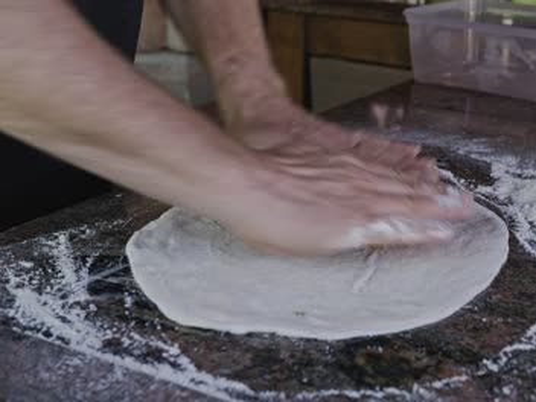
the pizza dough seen at (309, 283) actual length ... 26.5 cm
distance camera to the pizza dough seen at (309, 283) ... 99.8 cm
